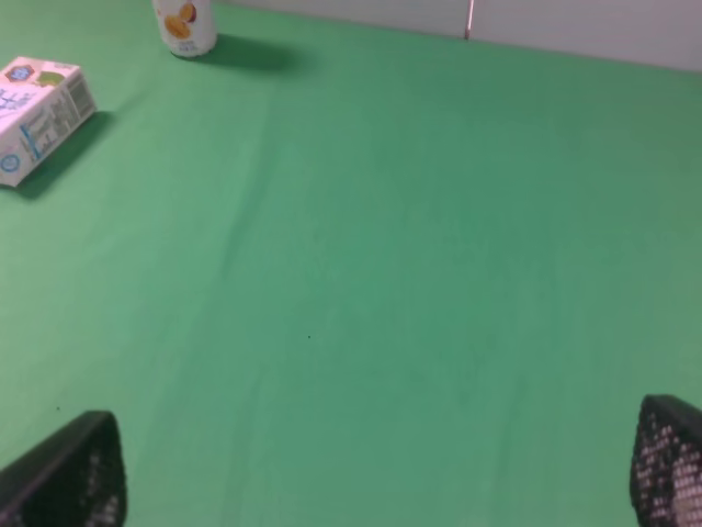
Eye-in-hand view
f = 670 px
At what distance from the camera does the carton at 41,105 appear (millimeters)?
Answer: 529 mm
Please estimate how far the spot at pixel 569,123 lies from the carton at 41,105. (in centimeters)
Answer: 44.3 cm
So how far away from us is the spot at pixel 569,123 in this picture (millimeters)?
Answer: 598 mm
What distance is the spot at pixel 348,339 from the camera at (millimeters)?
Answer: 439 mm
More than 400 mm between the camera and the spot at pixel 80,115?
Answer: Yes
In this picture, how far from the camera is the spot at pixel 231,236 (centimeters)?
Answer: 49.8 cm
